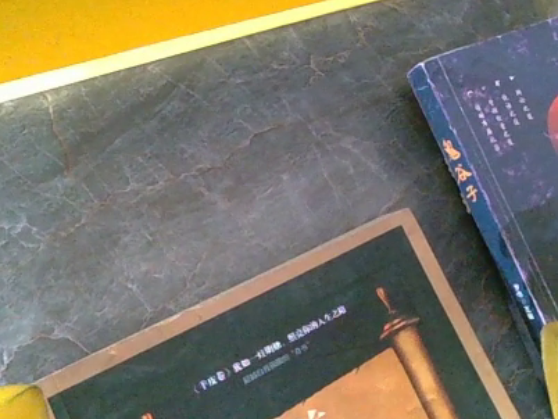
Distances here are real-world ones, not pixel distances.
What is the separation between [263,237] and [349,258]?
0.110ft

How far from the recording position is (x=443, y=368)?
19.9cm

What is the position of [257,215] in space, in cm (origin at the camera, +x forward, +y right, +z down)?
(20.9, -0.8, 0.2)

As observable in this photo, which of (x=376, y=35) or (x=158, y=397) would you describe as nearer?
(x=158, y=397)

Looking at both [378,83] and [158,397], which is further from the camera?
[378,83]

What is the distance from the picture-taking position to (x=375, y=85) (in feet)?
0.800

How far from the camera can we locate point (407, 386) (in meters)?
0.194

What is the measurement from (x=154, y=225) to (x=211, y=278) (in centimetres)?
2.8

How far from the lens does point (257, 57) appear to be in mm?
227

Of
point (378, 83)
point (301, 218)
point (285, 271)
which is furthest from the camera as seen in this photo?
point (378, 83)

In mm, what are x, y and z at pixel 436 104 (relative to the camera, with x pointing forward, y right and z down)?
(219, 64, -43)

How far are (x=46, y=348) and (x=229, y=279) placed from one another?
2.50 inches

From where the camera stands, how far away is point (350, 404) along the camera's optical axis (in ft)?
0.610

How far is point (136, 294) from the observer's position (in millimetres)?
188

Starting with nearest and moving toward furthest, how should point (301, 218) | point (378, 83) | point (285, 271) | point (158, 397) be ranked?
point (158, 397), point (285, 271), point (301, 218), point (378, 83)

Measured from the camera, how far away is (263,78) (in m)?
0.225

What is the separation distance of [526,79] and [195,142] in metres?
0.144

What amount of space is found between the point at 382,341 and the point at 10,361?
122mm

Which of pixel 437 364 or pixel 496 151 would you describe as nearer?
pixel 437 364

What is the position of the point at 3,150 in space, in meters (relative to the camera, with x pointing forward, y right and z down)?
(0.185, -0.092, -0.020)

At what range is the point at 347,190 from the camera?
0.739ft

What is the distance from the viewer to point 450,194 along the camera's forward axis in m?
0.242

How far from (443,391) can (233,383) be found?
0.078 m
